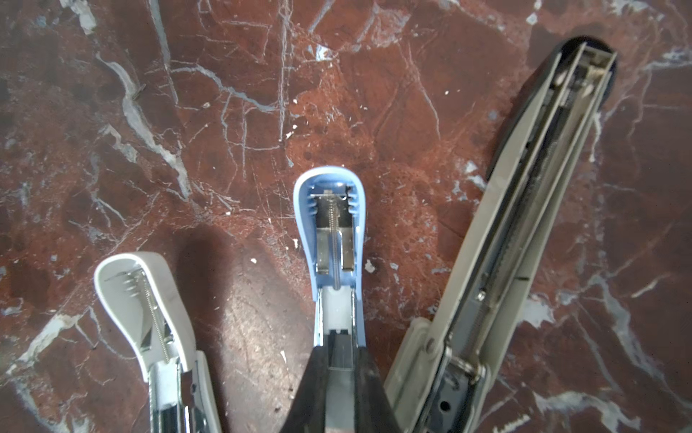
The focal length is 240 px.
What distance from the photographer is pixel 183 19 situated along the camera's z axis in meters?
0.167

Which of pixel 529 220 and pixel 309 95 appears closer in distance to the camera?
pixel 529 220

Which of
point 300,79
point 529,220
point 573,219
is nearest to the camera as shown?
point 529,220

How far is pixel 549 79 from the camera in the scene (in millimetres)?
106

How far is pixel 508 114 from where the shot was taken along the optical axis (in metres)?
0.132

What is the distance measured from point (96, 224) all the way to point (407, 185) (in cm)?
19.2

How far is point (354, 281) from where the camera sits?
0.111 m

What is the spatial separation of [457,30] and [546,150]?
88 millimetres

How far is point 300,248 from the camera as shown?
0.135 meters

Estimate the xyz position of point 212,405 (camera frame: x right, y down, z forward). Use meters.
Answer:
(-0.064, 0.089, 0.124)

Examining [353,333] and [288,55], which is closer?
[353,333]

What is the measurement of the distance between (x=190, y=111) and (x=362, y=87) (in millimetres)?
110

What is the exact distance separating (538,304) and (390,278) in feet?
0.232

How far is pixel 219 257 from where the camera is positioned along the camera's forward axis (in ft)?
0.460

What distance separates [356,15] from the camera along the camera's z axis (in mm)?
151

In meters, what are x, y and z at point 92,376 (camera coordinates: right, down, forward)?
(-0.141, 0.085, 0.140)

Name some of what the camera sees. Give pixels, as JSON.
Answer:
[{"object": "blue stapler", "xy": [329, 224]}]

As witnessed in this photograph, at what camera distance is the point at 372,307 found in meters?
0.127
